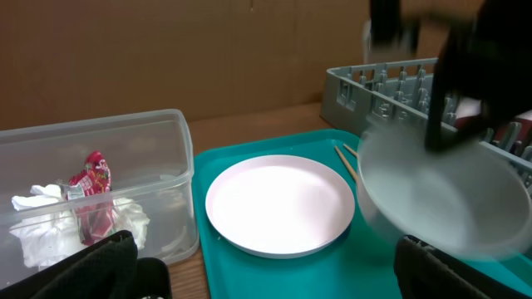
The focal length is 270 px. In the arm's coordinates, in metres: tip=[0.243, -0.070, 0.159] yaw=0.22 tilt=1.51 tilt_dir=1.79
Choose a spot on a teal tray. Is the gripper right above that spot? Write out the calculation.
Teal tray: pixel (346, 271)
Going straight down, the gripper lands: below the image
Error right in the image ≈ 0.081 m
Error up in the image ≈ 0.112 m
Image right, in the arm's axes = (cos(yaw), sin(yaw)) = (cos(0.22), sin(0.22)) = (0.976, 0.218)
Image up, in the arm's axes = (-sin(yaw), cos(yaw)) = (-0.218, 0.976)
Move = error right × image right + error up × image up = 0.081 × (0.976, 0.218) + 0.112 × (-0.218, 0.976) = (0.055, 0.127) m
Goal = tip + move = (0.243, -0.070) + (0.055, 0.127) = (0.298, 0.057) m
Length of the move = √(0.055² + 0.127²) = 0.138 m
Lined up (within 0.02 m)? 0.138 ≥ 0.02, so no
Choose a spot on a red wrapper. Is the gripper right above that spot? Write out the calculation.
Red wrapper: pixel (89, 183)
Going straight down, the gripper lands: below the image
Error right in the image ≈ -0.220 m
Error up in the image ≈ 0.202 m
Image right, in the arm's axes = (cos(yaw), sin(yaw)) = (cos(0.22), sin(0.22)) = (0.976, 0.218)
Image up, in the arm's axes = (-sin(yaw), cos(yaw)) = (-0.218, 0.976)
Move = error right × image right + error up × image up = -0.220 × (0.976, 0.218) + 0.202 × (-0.218, 0.976) = (-0.259, 0.149) m
Goal = tip + move = (0.243, -0.070) + (-0.259, 0.149) = (-0.016, 0.079) m
Length of the move = √((-0.259)² + 0.149²) = 0.299 m
Lined up (within 0.02 m)? 0.299 ≥ 0.02, so no
